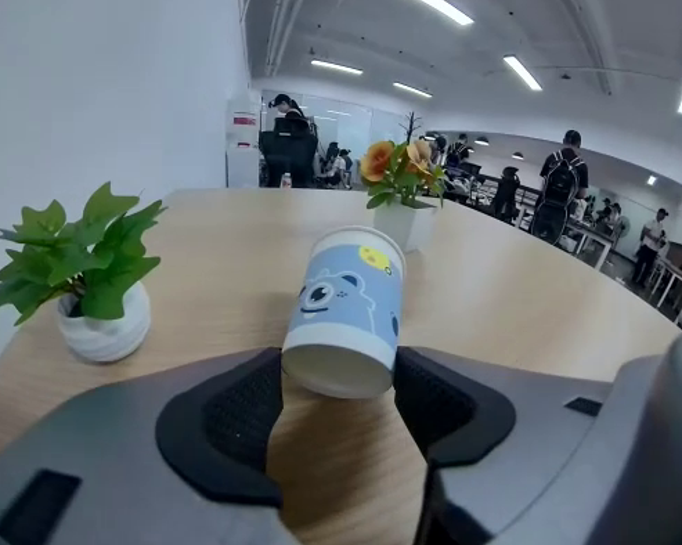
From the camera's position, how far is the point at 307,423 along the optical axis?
97mm

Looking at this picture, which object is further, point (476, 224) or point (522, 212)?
point (522, 212)

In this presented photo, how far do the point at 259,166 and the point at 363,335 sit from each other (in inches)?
80.68

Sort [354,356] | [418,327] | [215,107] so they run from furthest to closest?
[215,107], [418,327], [354,356]

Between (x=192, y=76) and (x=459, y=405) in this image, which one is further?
(x=192, y=76)

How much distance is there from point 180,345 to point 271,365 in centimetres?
8.7

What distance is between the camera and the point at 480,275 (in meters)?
0.255

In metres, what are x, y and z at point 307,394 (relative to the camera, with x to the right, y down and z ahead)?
(-0.018, 0.070, 0.111)

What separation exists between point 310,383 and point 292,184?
193.9cm

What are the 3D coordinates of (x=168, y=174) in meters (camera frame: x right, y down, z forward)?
(-0.533, -0.283, 0.481)

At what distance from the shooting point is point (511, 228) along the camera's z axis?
0.547 metres

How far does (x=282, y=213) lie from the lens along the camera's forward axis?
1.212 feet

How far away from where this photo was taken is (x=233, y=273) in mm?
196

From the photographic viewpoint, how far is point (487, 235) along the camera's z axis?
42.7 centimetres

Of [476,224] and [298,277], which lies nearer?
[298,277]

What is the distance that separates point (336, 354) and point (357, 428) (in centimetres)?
5.1

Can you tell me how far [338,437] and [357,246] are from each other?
0.100 metres

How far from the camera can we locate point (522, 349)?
0.485 ft

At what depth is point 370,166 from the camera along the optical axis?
8.96 inches

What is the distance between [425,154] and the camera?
25.1 cm

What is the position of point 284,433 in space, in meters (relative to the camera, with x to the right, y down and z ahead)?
(-0.028, 0.082, 0.091)

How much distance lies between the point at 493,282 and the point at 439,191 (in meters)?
0.141

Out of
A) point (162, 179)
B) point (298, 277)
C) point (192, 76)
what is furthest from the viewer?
point (192, 76)
